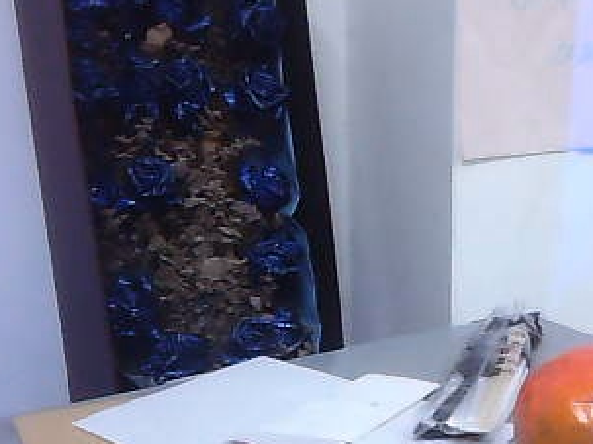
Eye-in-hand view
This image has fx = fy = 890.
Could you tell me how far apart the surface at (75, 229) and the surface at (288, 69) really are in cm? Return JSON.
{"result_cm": 23.1}
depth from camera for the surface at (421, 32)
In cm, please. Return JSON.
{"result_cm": 82.8}
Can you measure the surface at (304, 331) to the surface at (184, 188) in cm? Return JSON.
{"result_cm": 16.1}
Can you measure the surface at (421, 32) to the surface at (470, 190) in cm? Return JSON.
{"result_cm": 15.2}
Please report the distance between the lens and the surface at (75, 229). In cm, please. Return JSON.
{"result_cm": 73.5}
